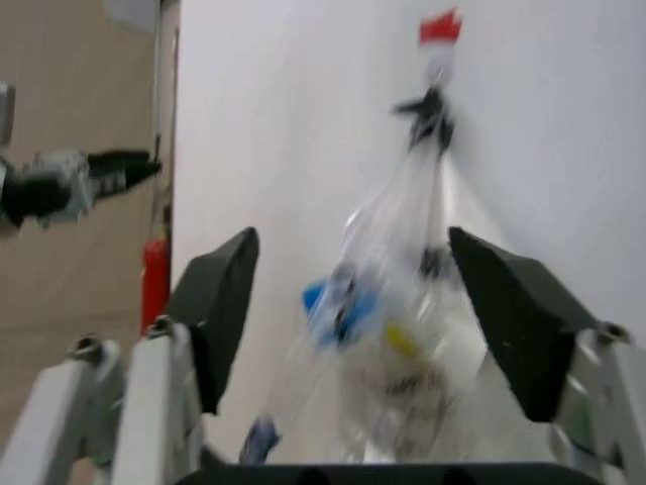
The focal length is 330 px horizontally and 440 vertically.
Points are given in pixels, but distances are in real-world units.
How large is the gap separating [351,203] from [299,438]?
0.343m

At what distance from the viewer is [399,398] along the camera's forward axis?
1.526 ft

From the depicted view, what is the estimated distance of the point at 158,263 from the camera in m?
0.989

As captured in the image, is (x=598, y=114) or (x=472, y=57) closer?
(x=598, y=114)

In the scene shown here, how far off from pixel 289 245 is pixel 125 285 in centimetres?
191.3

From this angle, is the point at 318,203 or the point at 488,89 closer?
the point at 488,89

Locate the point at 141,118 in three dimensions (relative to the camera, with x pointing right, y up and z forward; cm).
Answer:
(-114.1, 61.0, 210.4)

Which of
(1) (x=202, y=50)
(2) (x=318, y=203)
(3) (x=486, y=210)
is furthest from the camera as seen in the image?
(1) (x=202, y=50)

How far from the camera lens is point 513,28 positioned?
0.390m

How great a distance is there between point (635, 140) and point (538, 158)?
8.0 centimetres

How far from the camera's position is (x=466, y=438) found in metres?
0.411

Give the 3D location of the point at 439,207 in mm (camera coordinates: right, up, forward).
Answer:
(155, 36, 420)

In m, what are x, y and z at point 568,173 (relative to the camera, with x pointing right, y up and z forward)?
(0.272, 0.058, 0.352)

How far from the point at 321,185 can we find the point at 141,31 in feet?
6.809

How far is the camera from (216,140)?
81.7 centimetres

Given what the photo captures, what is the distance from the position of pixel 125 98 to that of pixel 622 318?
2.391 meters

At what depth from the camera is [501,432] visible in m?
0.390

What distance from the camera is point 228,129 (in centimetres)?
78.4

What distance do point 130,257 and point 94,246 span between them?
0.684 ft

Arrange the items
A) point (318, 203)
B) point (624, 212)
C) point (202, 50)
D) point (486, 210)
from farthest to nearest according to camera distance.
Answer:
point (202, 50), point (318, 203), point (486, 210), point (624, 212)

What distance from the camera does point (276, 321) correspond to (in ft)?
2.176

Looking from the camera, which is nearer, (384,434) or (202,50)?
(384,434)

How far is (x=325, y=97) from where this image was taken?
586 millimetres
